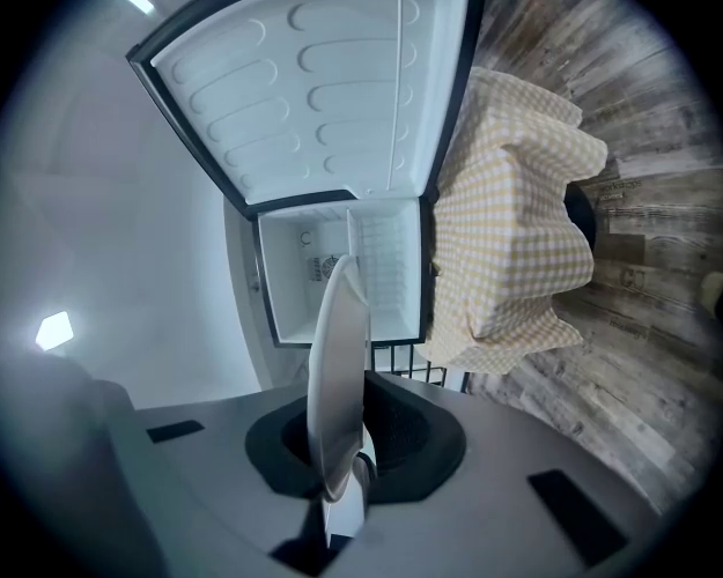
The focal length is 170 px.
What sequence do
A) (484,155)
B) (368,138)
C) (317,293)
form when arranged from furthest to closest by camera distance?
(317,293) → (368,138) → (484,155)

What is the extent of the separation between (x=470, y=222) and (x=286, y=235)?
0.513 meters

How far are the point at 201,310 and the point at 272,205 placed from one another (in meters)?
1.910

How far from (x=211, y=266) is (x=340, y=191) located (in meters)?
1.732

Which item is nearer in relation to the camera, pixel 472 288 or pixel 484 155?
pixel 484 155

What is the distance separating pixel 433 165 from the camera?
0.257 metres

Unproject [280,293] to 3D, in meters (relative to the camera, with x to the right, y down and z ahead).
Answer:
(-0.246, 0.013, 0.503)

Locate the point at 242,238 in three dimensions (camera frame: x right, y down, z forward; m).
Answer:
(-1.158, -0.490, 1.473)

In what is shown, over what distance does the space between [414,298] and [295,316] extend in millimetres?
395

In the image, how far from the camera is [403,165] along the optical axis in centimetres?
28.5

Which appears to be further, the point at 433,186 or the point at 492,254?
the point at 433,186

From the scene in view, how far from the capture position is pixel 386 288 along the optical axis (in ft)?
2.151

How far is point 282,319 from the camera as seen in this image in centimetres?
50.3

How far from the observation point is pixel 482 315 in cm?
25.2

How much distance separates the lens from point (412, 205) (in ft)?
1.343

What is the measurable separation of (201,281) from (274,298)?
1649 mm

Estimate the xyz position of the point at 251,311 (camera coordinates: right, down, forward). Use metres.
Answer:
(-1.116, 0.231, 1.601)

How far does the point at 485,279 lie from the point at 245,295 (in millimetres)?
1847

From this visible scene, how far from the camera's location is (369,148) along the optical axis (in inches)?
9.99

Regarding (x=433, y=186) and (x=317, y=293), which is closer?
(x=433, y=186)

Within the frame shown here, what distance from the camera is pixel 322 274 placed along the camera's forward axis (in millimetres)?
647

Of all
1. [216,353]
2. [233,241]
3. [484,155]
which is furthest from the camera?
[216,353]

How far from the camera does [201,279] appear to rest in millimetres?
1393
